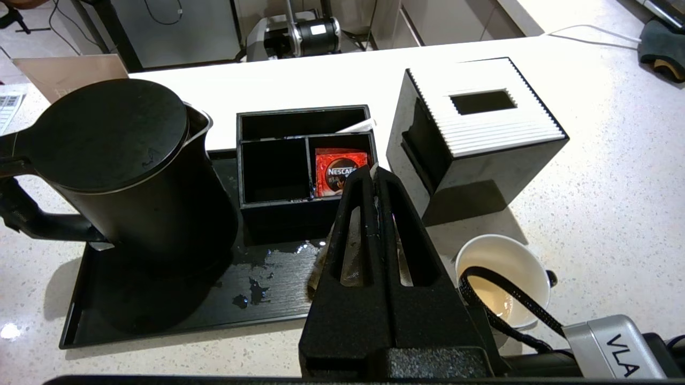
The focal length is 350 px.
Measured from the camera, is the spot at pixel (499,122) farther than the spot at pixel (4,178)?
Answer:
Yes.
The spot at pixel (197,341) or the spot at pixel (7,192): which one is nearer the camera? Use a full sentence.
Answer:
Out of the spot at pixel (197,341) and the spot at pixel (7,192), closest to the camera is the spot at pixel (7,192).
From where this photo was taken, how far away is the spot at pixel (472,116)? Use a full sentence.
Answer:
In this image, the depth of the spot at pixel (472,116) is roughly 353 mm.
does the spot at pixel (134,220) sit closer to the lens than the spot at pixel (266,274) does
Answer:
Yes.
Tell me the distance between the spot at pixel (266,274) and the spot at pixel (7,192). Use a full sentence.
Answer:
The vector from the spot at pixel (266,274) to the spot at pixel (7,192) has a length of 243 mm.
